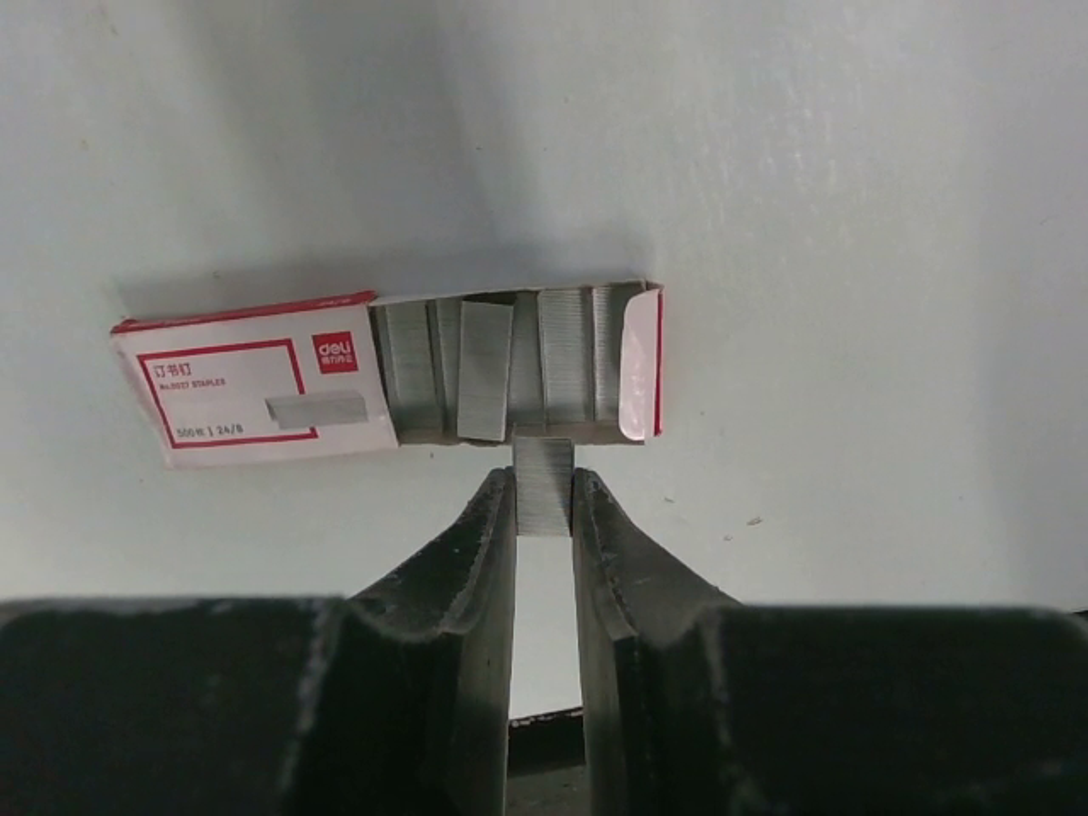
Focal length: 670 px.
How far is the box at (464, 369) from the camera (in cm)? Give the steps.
Real size ~ 13.5 cm
Endpoints: (134, 387), (660, 359)
Size in the image = sqrt((660 - 134)**2 + (387 - 359)**2) = 527 px
Depth = focal length * real size / size in the image = 670 * 13.5 / 527 = 17.2 cm
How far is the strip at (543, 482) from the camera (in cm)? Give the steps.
Real size ~ 2.2 cm
Endpoints: (543, 437), (543, 536)
Size in the image = 536 - 437 = 99 px
Depth = focal length * real size / size in the image = 670 * 2.2 / 99 = 14.9 cm
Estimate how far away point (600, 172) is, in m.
0.15
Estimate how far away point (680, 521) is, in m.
0.19
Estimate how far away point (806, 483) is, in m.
0.18
